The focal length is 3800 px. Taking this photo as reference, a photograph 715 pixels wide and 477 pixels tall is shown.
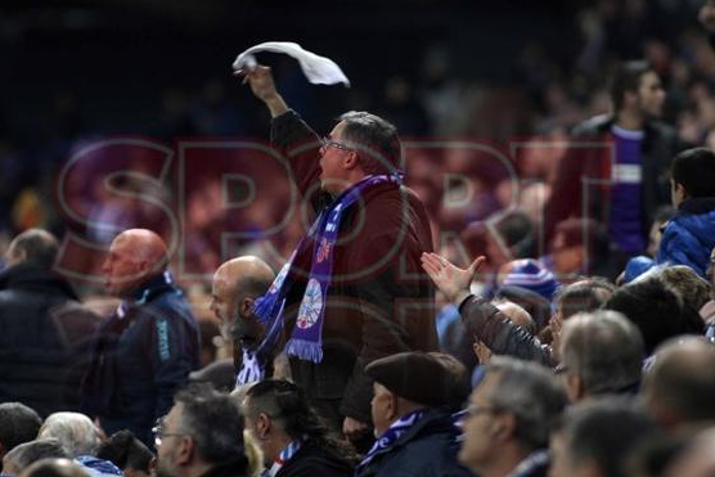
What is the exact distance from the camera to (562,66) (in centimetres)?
3829

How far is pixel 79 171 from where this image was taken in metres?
32.7

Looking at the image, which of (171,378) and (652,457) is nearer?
(652,457)

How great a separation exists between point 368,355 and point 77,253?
12418mm

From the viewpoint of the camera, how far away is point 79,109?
1890 inches

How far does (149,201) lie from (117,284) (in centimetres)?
1082

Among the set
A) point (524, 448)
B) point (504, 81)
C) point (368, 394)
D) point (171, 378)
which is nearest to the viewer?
point (524, 448)

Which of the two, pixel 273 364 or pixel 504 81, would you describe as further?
pixel 504 81

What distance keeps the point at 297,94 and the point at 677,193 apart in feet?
79.7

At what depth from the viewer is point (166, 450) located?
13.2 metres

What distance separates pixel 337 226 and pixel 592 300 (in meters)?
1.19

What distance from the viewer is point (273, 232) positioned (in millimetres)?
27357

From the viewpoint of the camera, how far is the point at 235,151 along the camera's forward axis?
29.7 metres

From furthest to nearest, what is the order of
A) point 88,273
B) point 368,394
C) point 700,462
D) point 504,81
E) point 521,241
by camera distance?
point 504,81, point 88,273, point 521,241, point 368,394, point 700,462

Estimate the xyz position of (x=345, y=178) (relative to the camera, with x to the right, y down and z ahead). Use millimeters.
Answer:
(-50, -249, 15648)

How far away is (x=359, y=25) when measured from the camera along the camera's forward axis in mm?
49093

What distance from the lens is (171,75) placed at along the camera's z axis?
5077cm

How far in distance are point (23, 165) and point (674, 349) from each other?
3498cm

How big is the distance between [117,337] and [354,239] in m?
3.65

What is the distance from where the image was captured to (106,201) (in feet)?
101

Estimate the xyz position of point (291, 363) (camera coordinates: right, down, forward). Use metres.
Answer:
(-0.28, 0.53, 16.06)

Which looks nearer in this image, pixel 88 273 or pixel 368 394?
pixel 368 394

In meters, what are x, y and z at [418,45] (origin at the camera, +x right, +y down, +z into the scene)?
(0.78, -2.46, 48.38)
